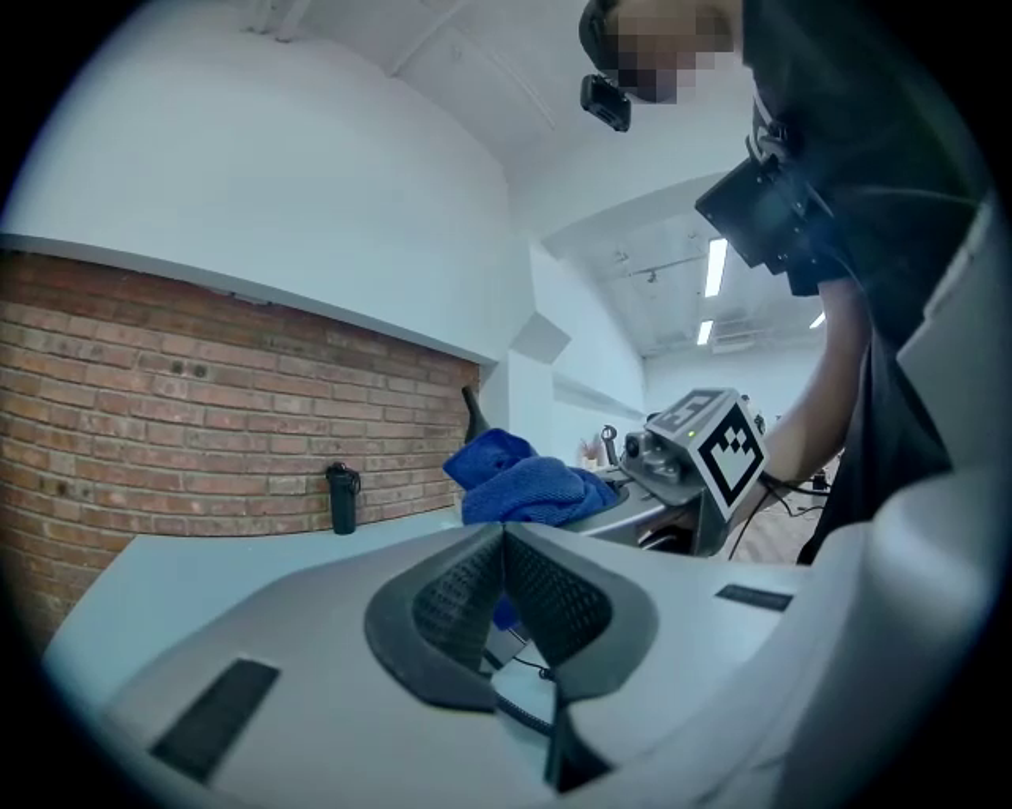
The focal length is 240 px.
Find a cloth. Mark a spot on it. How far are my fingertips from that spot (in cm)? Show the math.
Where the fingertips would meet: at (522, 511), depth ≈ 11.0 cm
Cloth: at (508, 481), depth ≈ 14.2 cm
Ahead = object depth − fingertip depth = 14.2 − 11.0 = 3.2 cm
Right of the fingertips ≈ -0.7 cm
Down from the fingertips ≈ -0.5 cm
Straight-line distance = √(ahead² + right² + down²) = √(3.2² + (-0.7)² + (-0.5)²) = 3.3 cm
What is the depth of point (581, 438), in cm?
232.7
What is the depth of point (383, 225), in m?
0.67
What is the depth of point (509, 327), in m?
1.13
